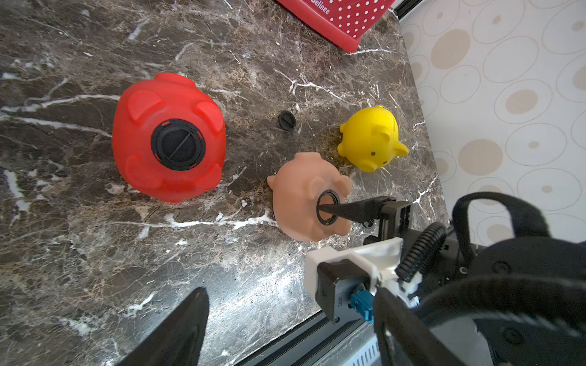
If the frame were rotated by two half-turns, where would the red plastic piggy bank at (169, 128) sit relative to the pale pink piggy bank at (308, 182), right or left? left
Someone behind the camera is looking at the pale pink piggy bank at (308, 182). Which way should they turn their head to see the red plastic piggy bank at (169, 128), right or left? left
